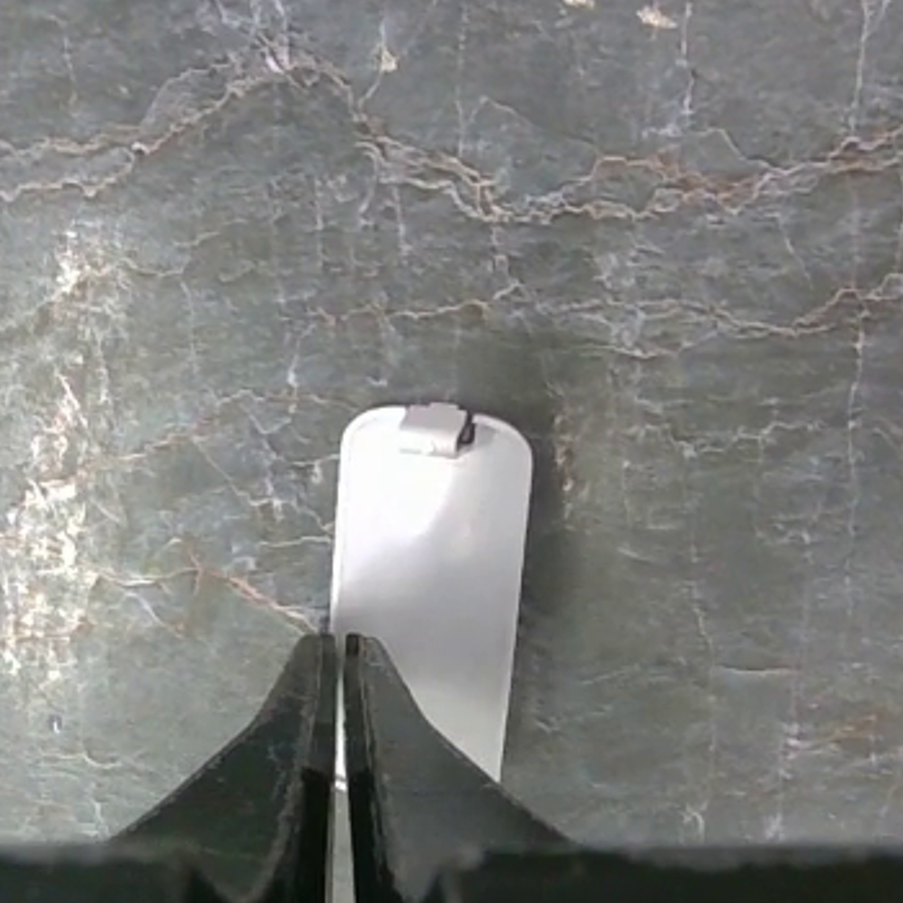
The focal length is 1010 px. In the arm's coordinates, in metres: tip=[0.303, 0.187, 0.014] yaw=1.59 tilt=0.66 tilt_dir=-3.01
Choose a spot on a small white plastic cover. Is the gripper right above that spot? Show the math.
Small white plastic cover: at (434, 476)
Spot straight below the gripper: (338, 649)
Gap right in the image ≈ 0.015 m
Gap up in the image ≈ 0.027 m
Image right, in the arm's axes = (cos(yaw), sin(yaw)) = (cos(1.59), sin(1.59)) = (-0.019, 1.000)
Image up, in the arm's axes = (-sin(yaw), cos(yaw)) = (-1.000, -0.019)
Move = gap right * image right + gap up * image up = 0.015 * (-0.019, 1.000) + 0.027 * (-1.000, -0.019) = (-0.027, 0.014) m
Target = tip + move = (0.303, 0.187) + (-0.027, 0.014) = (0.276, 0.201) m
Distance to move = sqrt((-0.027)^2 + 0.014^2) = 0.030 m
Lined up (within 0.02 m)? 0.030 >= 0.02, so no
